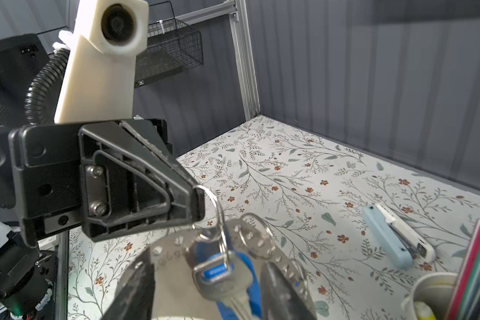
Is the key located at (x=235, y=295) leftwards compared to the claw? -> No
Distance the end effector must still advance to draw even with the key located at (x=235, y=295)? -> Approximately 0.2 in
